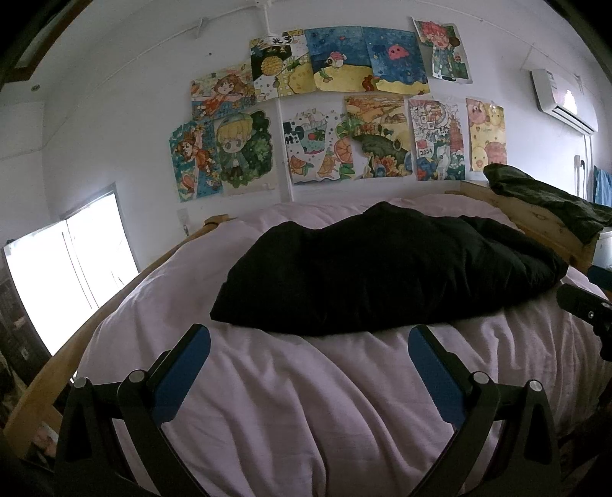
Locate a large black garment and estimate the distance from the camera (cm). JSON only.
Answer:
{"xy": [382, 275], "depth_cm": 24.3}

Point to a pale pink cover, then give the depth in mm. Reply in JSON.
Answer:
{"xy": [287, 401], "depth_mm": 177}

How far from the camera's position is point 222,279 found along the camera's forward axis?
1.217 feet

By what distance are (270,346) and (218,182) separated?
34.81 inches

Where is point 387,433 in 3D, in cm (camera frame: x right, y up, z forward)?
(6.3, -14.1, 14.0)

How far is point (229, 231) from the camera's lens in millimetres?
599

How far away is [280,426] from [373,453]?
79 mm

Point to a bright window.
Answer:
(64, 275)

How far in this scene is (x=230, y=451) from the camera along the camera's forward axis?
5.27 inches

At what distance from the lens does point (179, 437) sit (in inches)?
5.32

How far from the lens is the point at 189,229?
1023 mm

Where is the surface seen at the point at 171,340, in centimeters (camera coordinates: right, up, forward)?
(-17.0, -10.4, 24.1)

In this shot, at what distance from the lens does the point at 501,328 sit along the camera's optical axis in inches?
8.12

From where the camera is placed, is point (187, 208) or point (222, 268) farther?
point (187, 208)

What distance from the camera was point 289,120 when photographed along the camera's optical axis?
0.818 m

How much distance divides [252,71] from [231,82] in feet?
0.326

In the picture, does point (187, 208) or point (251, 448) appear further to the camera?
point (187, 208)

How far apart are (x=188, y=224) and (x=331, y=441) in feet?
3.580

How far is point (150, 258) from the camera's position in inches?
43.53

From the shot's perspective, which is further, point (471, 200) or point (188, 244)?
point (471, 200)
